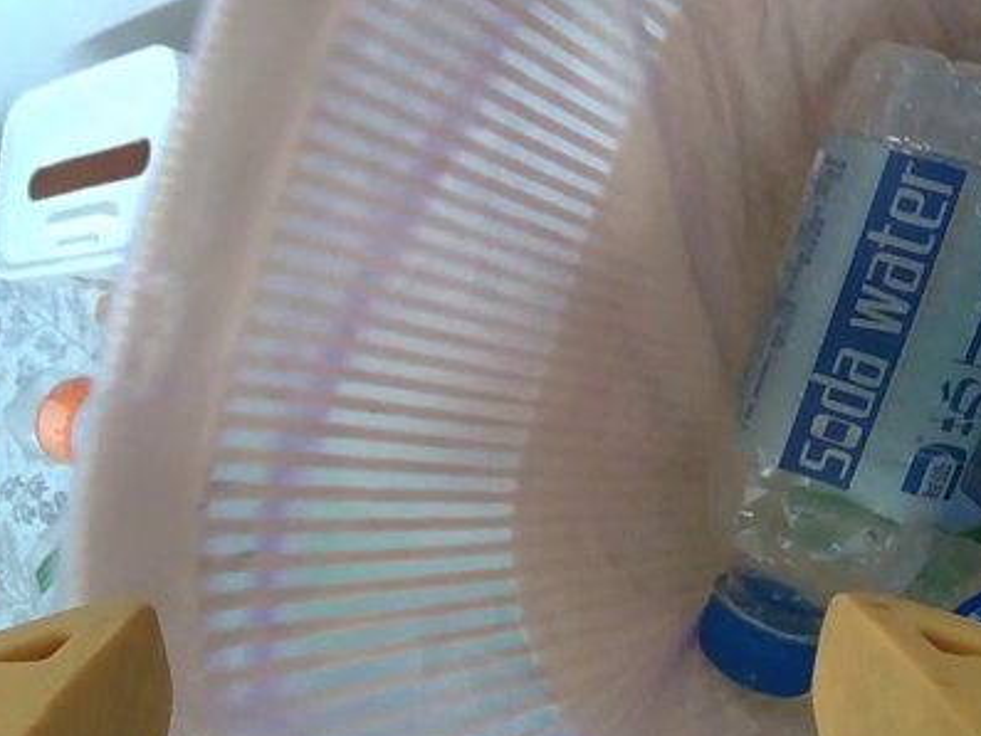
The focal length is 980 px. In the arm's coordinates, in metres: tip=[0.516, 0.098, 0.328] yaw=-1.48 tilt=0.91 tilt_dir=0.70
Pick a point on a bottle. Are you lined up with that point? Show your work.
Bottle: pixel (955, 176)
Where the gripper would land, going straight down: (943, 577)
Offset right in the picture ~ 0.024 m
Offset up in the picture ~ 0.083 m
Picture right, in the arm's axes = (cos(yaw), sin(yaw)) = (cos(-1.48), sin(-1.48)) = (0.091, -0.996)
Picture up, in the arm's axes = (-sin(yaw), cos(yaw)) = (0.996, 0.091)
Move = offset right * picture right + offset up * picture up = 0.024 * (0.091, -0.996) + 0.083 * (0.996, 0.091) = (0.085, -0.016) m
Goal = tip + move = (0.516, 0.098) + (0.085, -0.016) = (0.601, 0.082) m
Length of the move = sqrt(0.085**2 + (-0.016)**2) = 0.086 m
Lined up (within 0.02 m)? 0.086 >= 0.02, so no
